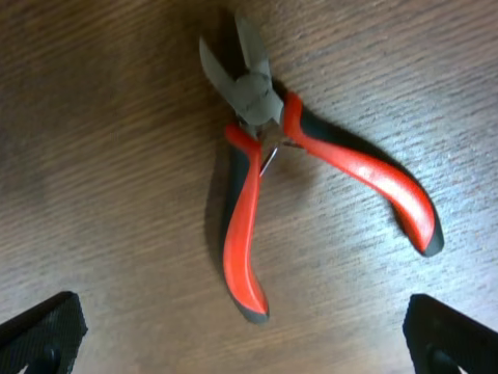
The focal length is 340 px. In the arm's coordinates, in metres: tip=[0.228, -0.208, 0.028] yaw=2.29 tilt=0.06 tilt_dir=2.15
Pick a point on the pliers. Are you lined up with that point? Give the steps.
Pliers: at (357, 157)
Going straight down, the gripper lands at: (235, 252)
Gap right in the picture ≈ 0.039 m
Gap up in the picture ≈ 0.035 m
Picture right, in the arm's axes = (cos(yaw), sin(yaw)) = (cos(2.29), sin(2.29)) = (-0.659, 0.752)
Picture up, in the arm's axes = (-sin(yaw), cos(yaw)) = (-0.752, -0.659)
Move = gap right * picture right + gap up * picture up = 0.039 * (-0.659, 0.752) + 0.035 * (-0.752, -0.659) = (-0.052, 0.006) m
Goal = tip + move = (0.228, -0.208) + (-0.052, 0.006) = (0.176, -0.202) m
Length of the move = sqrt((-0.052)^2 + 0.006^2) = 0.052 m
Lined up (within 0.02 m)? 0.052 >= 0.02, so no
